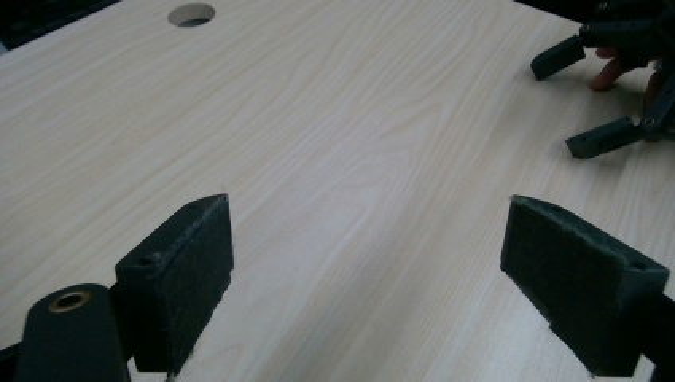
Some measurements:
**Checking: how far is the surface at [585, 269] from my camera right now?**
2.8in.

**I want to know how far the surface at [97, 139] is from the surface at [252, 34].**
7.0in.

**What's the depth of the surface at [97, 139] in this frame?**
10.6in.

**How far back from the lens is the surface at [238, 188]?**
9.7in.

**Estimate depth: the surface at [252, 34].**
13.9in.

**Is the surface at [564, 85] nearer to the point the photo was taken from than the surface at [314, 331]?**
No.

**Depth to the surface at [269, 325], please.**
7.7in.

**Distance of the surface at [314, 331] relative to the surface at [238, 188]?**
4.4in.

